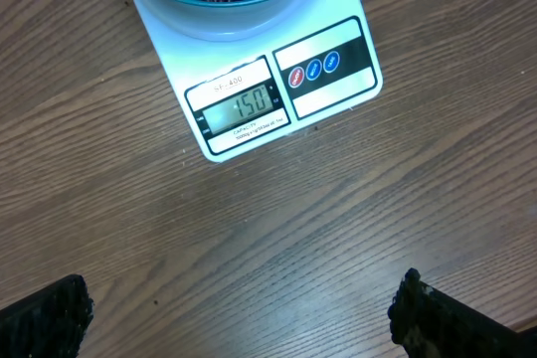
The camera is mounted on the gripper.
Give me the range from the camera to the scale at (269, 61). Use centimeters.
24.4
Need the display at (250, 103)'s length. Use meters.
0.052
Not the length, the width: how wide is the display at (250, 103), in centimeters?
2.1
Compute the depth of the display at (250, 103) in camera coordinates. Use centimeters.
25.2
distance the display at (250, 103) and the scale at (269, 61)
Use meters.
0.035
